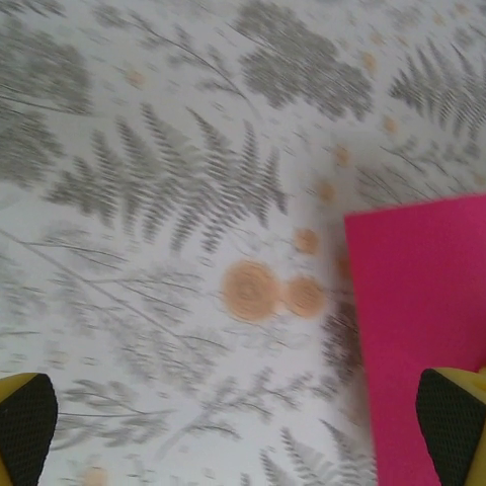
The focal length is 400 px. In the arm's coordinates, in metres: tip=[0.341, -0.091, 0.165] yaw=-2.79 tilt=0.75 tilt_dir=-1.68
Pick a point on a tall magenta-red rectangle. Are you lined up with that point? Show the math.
Tall magenta-red rectangle: pixel (438, 293)
Spot straight below the gripper: (136, 353)
Error right in the picture ~ 0.164 m
Error up in the picture ~ 0.031 m
Picture right, in the arm's axes = (cos(yaw), sin(yaw)) = (cos(-2.79), sin(-2.79)) = (-0.939, -0.344)
Picture up, in the arm's axes = (-sin(yaw), cos(yaw)) = (0.344, -0.939)
Move = error right * picture right + error up * picture up = 0.164 * (-0.939, -0.344) + 0.031 * (0.344, -0.939) = (-0.143, -0.086) m
New position = tip + move = (0.341, -0.091) + (-0.143, -0.086) = (0.198, -0.177) m
Distance to move = sqrt((-0.143)**2 + (-0.086)**2) = 0.167 m
Lined up (within 0.02 m)? 0.167 >= 0.02, so no
